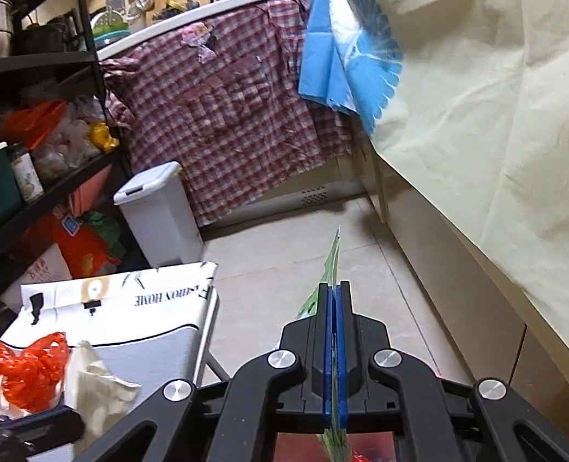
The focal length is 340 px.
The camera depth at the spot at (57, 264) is 74.5 cm.
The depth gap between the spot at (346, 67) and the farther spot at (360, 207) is 77.7 cm.
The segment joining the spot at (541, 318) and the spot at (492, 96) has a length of 12.3 cm.
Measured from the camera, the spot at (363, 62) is 38.3 cm away.
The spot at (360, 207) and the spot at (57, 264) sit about 101.4 cm from each other.
